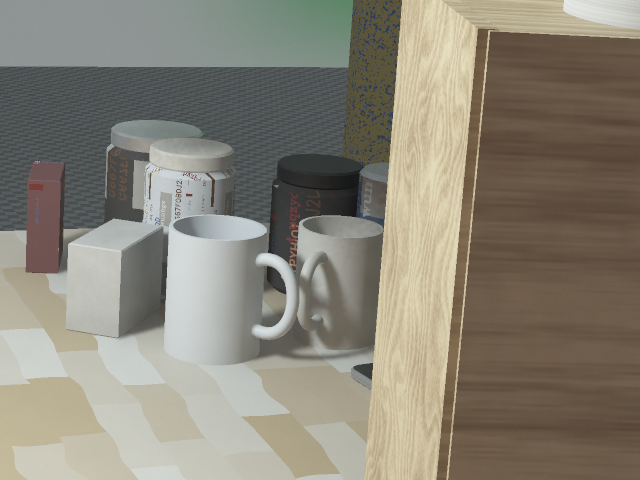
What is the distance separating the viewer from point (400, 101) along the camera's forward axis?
3.152 feet

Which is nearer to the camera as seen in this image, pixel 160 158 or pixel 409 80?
pixel 409 80

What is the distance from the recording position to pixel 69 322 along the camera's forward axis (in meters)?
1.391

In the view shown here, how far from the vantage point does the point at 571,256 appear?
31.48 inches

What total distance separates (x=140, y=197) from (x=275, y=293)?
14.6 cm

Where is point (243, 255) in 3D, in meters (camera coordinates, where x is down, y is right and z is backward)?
(0.012, -0.058, -1.321)

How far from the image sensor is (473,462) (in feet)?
2.698

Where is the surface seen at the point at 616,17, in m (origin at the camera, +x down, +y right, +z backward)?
(-0.104, 0.138, -0.808)

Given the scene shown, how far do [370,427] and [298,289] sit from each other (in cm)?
31.2

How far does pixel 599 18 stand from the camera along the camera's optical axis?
815mm

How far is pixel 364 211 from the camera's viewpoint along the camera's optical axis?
1471mm

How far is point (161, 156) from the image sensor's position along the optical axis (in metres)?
1.445

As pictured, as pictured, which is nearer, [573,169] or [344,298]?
[573,169]

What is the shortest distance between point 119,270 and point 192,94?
426.8 cm

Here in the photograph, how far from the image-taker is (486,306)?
31.55 inches

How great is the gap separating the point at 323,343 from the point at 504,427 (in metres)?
0.578

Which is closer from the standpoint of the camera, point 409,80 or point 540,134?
point 540,134

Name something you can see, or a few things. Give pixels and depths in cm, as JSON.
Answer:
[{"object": "mug", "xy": [338, 281], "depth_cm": 137.6}, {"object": "box", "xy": [45, 217], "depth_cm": 152.4}]
